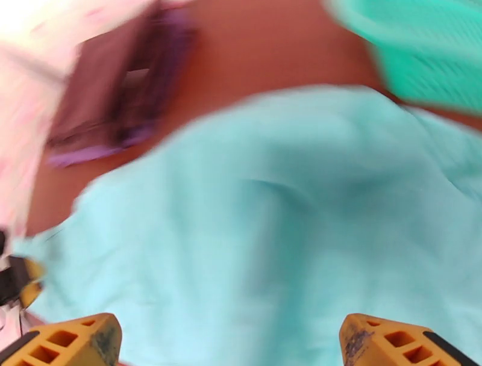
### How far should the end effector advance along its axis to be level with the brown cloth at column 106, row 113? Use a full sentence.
The gripper's remaining advance to be level with the brown cloth at column 106, row 113 is 194 millimetres.

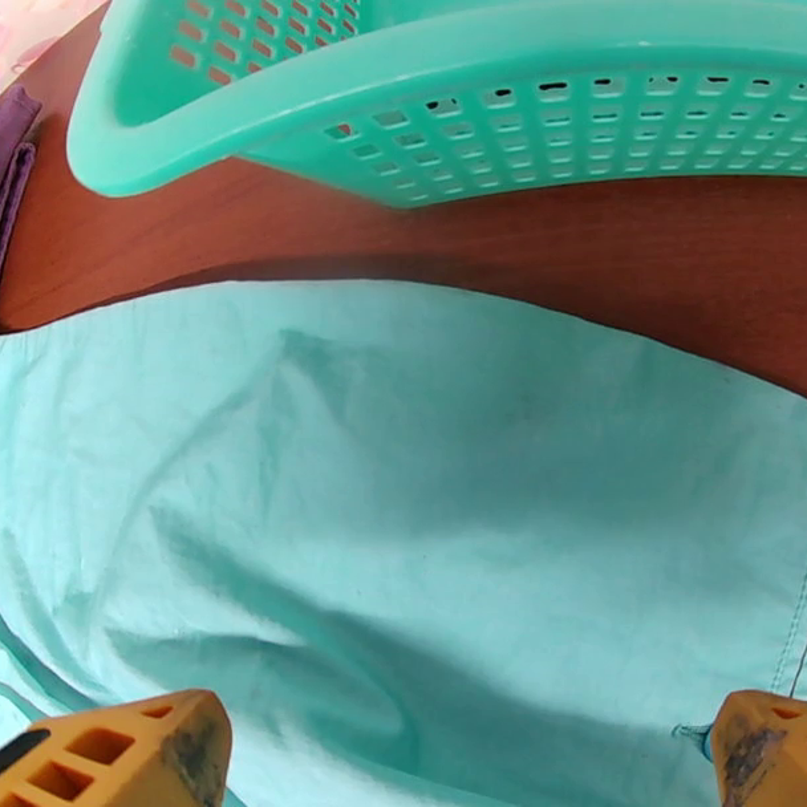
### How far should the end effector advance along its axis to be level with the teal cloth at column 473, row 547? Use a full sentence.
The gripper's remaining advance to be level with the teal cloth at column 473, row 547 is 64 millimetres.

